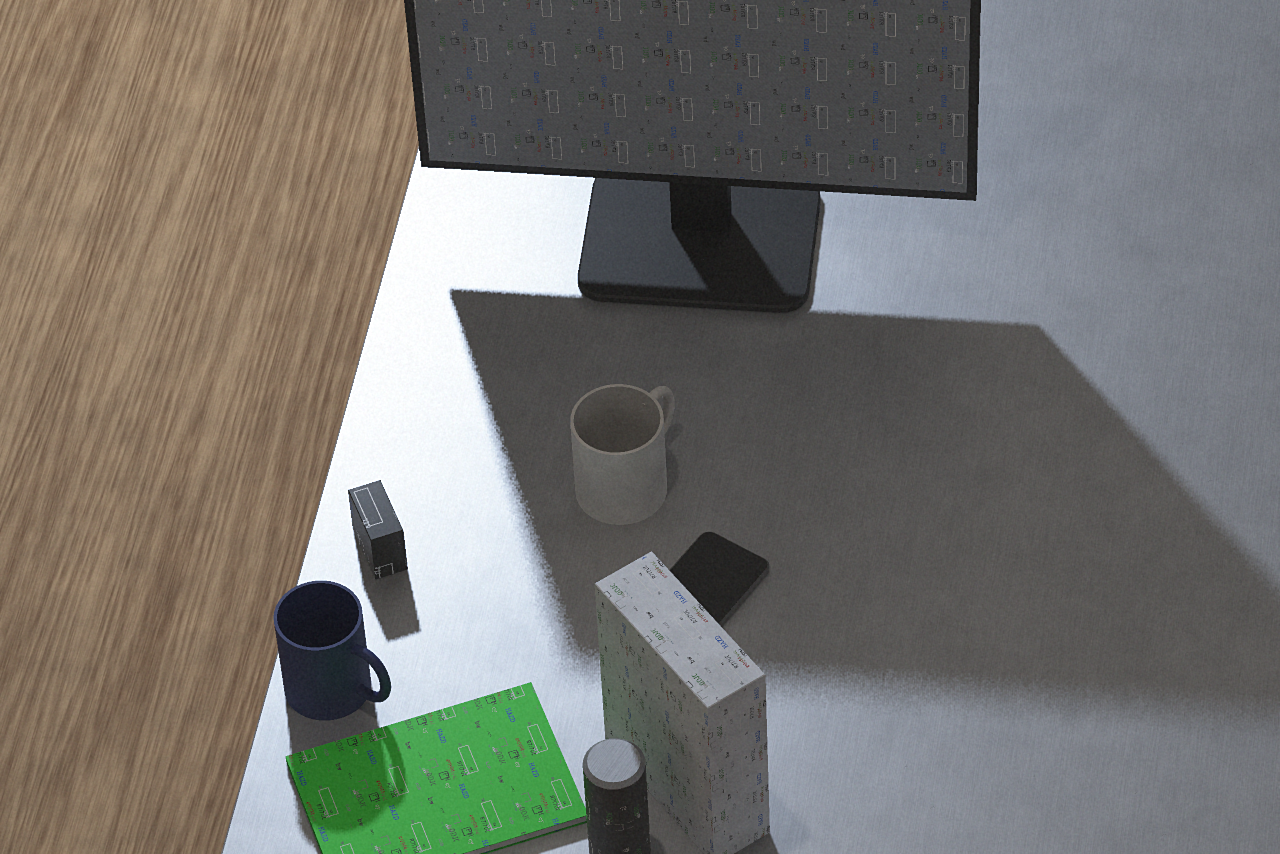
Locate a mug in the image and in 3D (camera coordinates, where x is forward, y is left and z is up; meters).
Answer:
(621,452), at (4.459, 0.017, -0.023)

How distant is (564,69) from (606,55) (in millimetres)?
45

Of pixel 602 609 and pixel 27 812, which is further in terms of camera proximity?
pixel 27 812

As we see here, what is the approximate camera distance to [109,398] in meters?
5.531

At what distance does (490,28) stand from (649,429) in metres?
0.395

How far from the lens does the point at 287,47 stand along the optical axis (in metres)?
5.878

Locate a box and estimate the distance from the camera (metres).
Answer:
(378,529), 4.465 metres

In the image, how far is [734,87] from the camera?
4582mm

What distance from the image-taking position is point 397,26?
589.4 cm

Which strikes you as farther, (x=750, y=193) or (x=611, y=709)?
(x=750, y=193)

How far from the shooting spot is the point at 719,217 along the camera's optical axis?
4733 millimetres

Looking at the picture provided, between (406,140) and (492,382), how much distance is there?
3.831 feet

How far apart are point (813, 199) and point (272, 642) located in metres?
0.888

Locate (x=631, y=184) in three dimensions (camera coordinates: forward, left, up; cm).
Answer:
(479.3, 0.8, 23.3)

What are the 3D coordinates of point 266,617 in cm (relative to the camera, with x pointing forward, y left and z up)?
(532.2, 39.9, -20.3)

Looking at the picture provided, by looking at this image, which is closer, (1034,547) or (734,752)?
(734,752)

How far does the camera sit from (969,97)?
14.949 feet

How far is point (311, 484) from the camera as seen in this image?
214.17 inches

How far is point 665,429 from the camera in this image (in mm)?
4565
